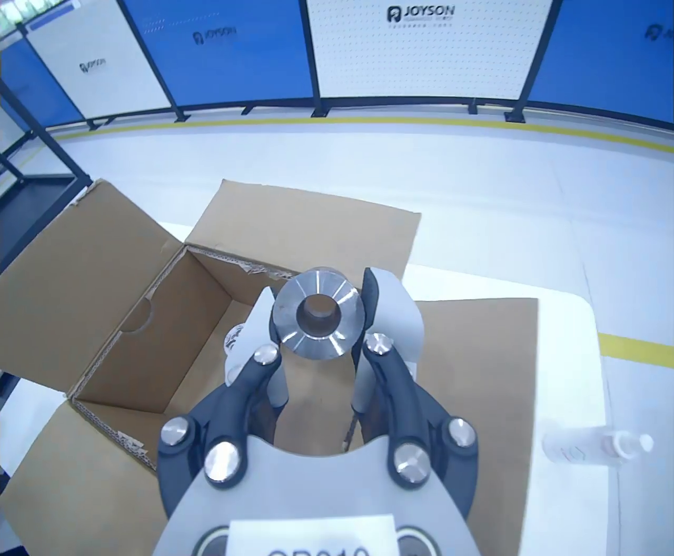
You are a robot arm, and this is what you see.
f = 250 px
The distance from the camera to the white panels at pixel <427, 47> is 5 ft.
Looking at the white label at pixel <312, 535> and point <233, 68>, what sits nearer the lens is the white label at pixel <312, 535>.
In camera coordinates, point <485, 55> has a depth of 5 ft.
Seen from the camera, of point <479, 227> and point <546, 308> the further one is point <479, 227>.
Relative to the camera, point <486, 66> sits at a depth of 5 ft.
